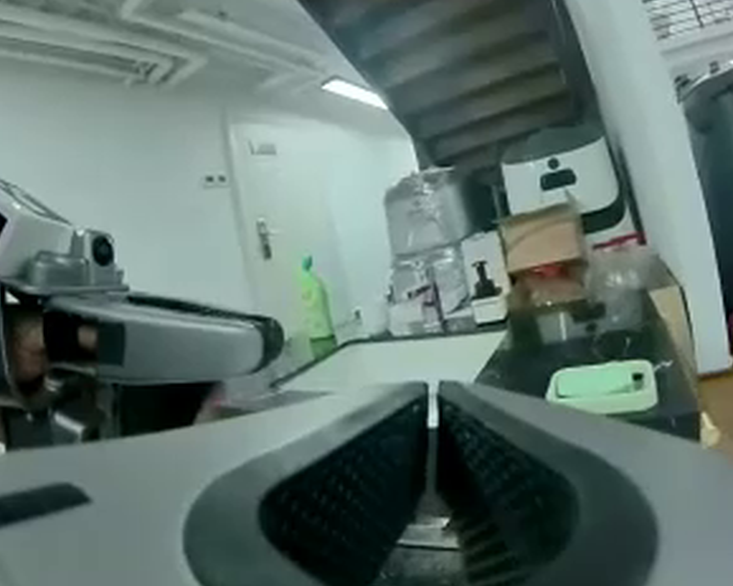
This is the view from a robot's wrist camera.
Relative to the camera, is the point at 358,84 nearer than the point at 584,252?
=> No
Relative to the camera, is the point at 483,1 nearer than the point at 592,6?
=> No
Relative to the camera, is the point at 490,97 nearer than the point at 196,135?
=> Yes
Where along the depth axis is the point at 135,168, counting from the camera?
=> 7.8 ft
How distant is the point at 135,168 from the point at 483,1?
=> 8.1 ft
